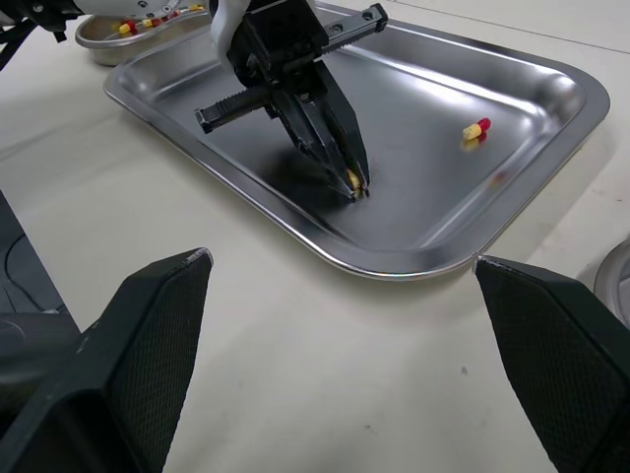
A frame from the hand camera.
How far from the camera would you say the spot at pixel x=257, y=234 is in inches?
Its depth is about 7.9 inches.

How much distance separates the camera from the spot at pixel x=472, y=176 in inches?
8.4 inches or so.

The spot at pixel x=111, y=247 is less than 5 inches from camera, true? Return a boolean.
False

